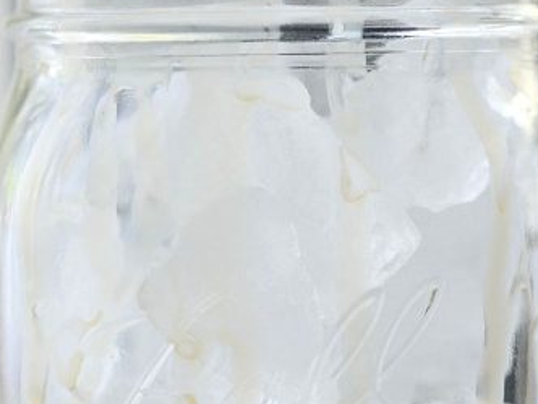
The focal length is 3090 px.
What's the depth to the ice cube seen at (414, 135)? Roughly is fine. It's 48 cm away.
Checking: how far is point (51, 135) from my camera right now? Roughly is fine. Roughly 49 cm.
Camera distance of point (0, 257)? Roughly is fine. It's about 50 cm away.
